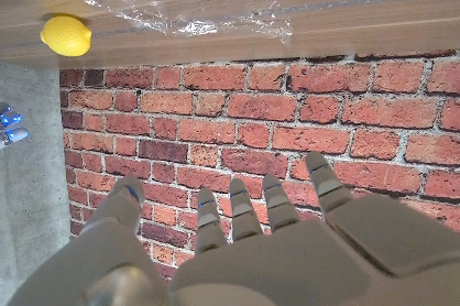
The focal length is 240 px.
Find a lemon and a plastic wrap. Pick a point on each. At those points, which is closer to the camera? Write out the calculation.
Lemon: at (66, 34), depth ~ 40.7 cm
Plastic wrap: at (178, 6), depth ~ 35.5 cm
Depths: 35.5 < 40.7
Closer to the camera: plastic wrap
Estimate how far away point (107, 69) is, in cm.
82.1
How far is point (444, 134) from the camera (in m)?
0.529
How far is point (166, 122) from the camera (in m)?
0.768
